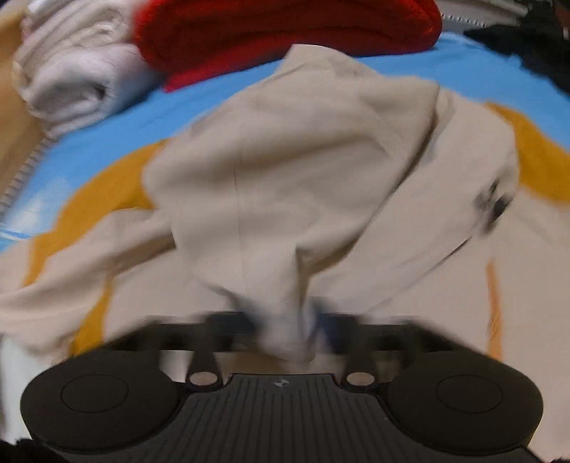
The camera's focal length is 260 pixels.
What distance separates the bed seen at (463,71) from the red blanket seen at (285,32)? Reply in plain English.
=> The real-world distance between the bed seen at (463,71) and the red blanket seen at (285,32) is approximately 0.327m.
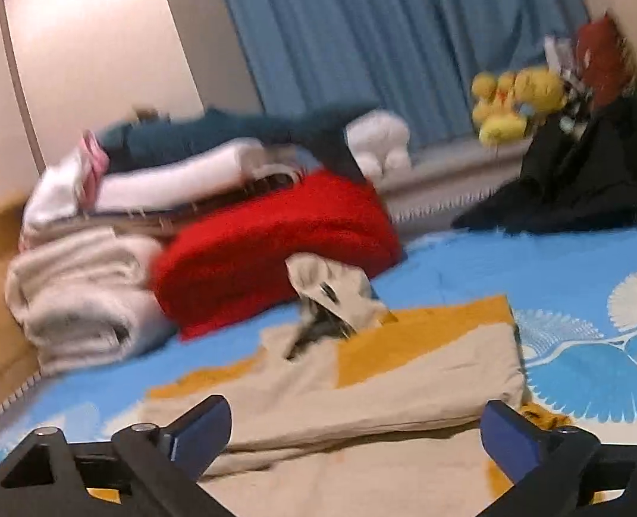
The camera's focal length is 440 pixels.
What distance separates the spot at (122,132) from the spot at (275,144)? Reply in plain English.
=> The real-world distance between the spot at (122,132) and the spot at (275,144) is approximately 0.491m.
